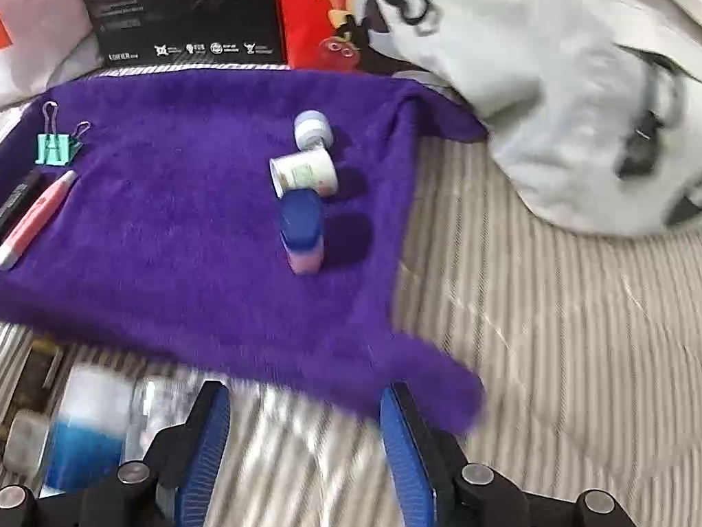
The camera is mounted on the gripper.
1. How wide does the hand have to open to take the blue cap seen at (302,209) (m)?
0.020 m.
2. Give me the depth of the blue cap seen at (302,209). (Unit: m)
0.198 m.
